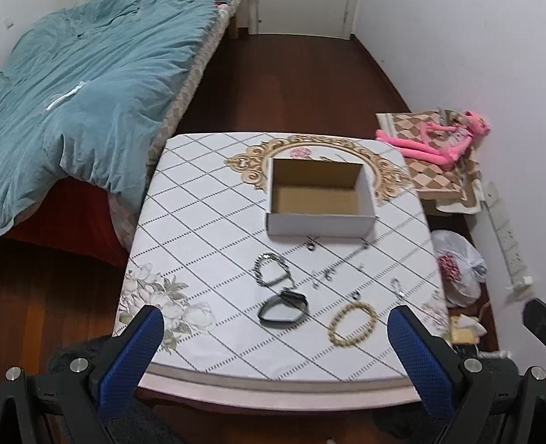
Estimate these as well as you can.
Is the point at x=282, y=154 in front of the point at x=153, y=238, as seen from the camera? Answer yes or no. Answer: No
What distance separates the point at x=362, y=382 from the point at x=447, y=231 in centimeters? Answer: About 81.7 cm
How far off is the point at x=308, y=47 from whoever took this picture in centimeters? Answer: About 199.9 cm
